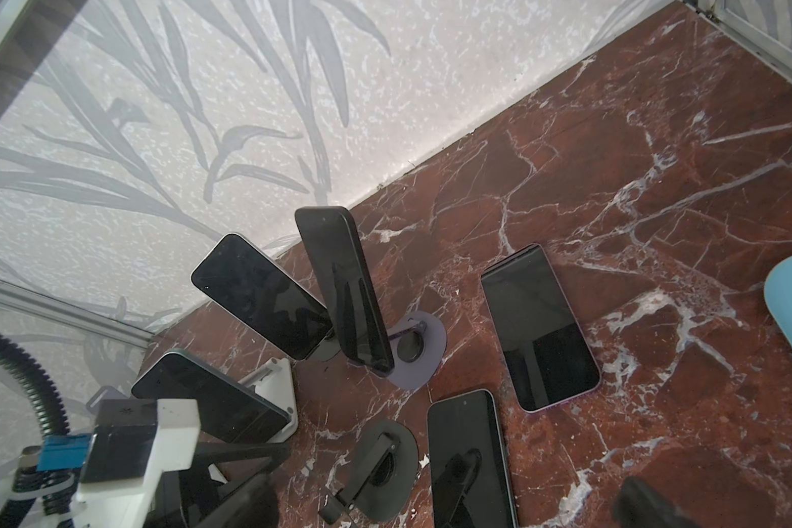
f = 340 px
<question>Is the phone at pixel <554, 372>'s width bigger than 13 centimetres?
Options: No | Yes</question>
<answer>No</answer>
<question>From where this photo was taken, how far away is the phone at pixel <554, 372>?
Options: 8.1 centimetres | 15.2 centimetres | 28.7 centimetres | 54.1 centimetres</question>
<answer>28.7 centimetres</answer>
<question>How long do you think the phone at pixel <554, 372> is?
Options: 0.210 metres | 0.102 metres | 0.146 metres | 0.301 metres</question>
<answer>0.146 metres</answer>
